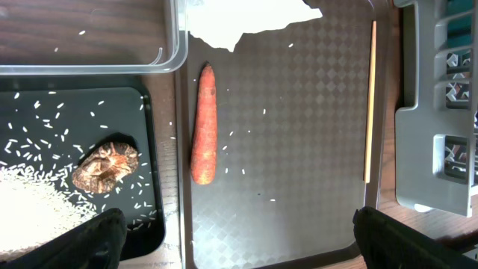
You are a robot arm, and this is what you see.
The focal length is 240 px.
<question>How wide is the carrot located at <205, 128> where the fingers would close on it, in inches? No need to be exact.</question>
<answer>1 in.</answer>
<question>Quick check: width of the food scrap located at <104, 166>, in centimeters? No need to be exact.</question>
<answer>4 cm.</answer>
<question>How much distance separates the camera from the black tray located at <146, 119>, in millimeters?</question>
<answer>272 mm.</answer>
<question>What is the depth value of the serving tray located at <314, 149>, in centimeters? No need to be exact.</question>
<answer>35 cm.</answer>
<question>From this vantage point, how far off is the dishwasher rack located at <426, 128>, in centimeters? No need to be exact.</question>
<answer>35 cm.</answer>
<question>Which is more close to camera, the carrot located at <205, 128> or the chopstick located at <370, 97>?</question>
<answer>The carrot.</answer>
